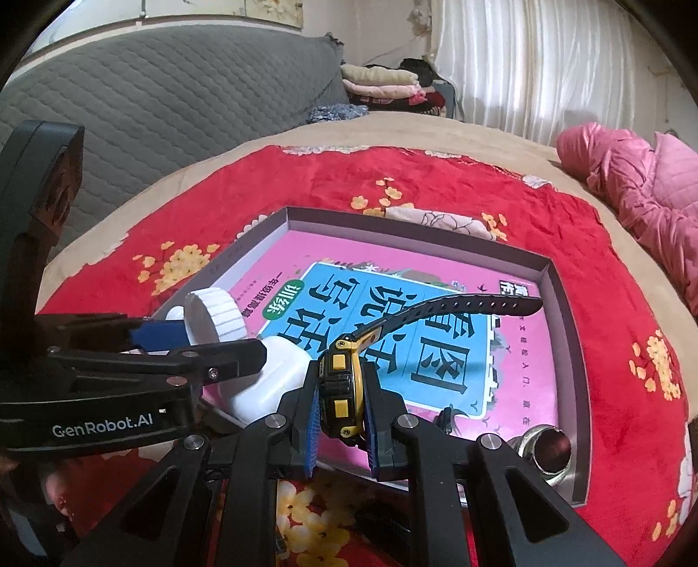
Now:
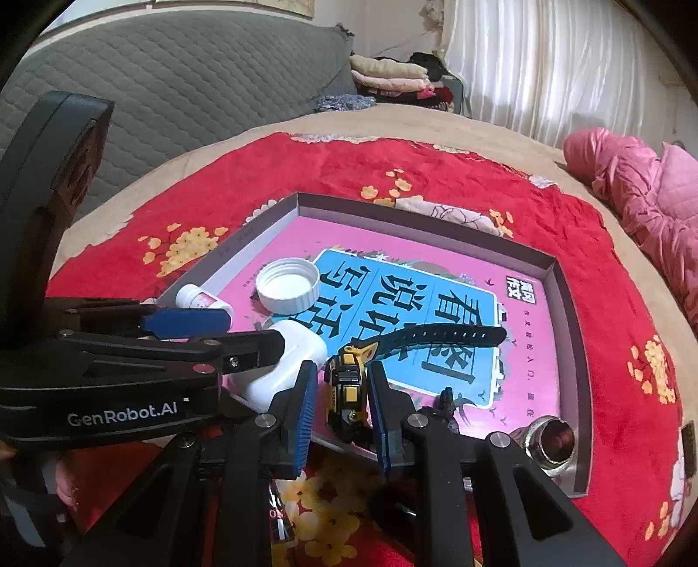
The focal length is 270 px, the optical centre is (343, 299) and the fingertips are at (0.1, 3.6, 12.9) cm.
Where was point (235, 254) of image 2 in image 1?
[225, 271]
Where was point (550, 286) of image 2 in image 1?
[545, 288]
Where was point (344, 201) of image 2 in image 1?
[334, 213]
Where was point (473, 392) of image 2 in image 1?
[465, 403]
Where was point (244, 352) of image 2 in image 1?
[223, 363]
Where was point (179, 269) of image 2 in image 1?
[172, 287]
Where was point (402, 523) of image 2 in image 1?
[392, 536]
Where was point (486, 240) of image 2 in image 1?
[478, 245]
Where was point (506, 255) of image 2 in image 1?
[499, 259]
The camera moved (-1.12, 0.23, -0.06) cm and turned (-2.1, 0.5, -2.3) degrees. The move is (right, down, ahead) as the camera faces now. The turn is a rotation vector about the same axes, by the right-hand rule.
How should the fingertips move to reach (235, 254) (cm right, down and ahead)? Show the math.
Same point in image 1: (225, 271)
Lens distortion: too large to triangulate
Estimated depth ≈ 23.9 cm
Right of the camera ≈ -10.3 cm
Down from the camera ≈ -4.3 cm
Offset = (right, down, depth) - fingertips = (-10.3, -4.3, 23.9) - (0.1, 3.6, 12.9) = (-10.4, -7.9, 11.0) cm
Would closing now pinch that exact spot? no
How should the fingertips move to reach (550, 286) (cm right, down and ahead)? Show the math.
Same point in image 1: (545, 288)
Lens distortion: too large to triangulate
Estimated depth ≈ 20.9 cm
Right of the camera ≈ 20.5 cm
Down from the camera ≈ -1.3 cm
Offset = (right, down, depth) - fingertips = (20.5, -1.3, 20.9) - (0.1, 3.6, 12.9) = (20.4, -4.9, 8.0) cm
Would closing now pinch that exact spot? no
